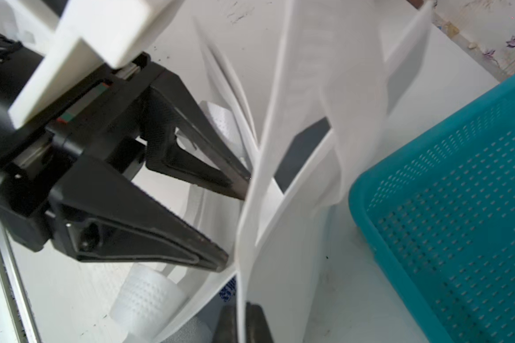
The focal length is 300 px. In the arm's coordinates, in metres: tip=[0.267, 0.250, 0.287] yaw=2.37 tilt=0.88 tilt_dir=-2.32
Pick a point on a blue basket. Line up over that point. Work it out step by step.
Blue basket: at (505, 216)
Going straight down, the gripper lands at: (244, 299)
Error right in the picture: about 0.332 m
Error up in the picture: about 0.092 m
Picture right, in the arm's axes = (cos(yaw), sin(yaw)) = (cos(2.37), sin(2.37)) = (-0.717, 0.697)
Picture up, in the arm's axes = (-sin(yaw), cos(yaw)) = (-0.697, -0.717)
Move = error right * picture right + error up * picture up = 0.332 * (-0.717, 0.697) + 0.092 * (-0.697, -0.717) = (-0.302, 0.165) m
New position = tip + move = (0.267, 0.250) + (-0.302, 0.165) = (-0.035, 0.415) m
Length of the move = sqrt((-0.302)^2 + 0.165^2) = 0.344 m
Lined up before moving (within 0.02 m)? 0.344 >= 0.02, so no
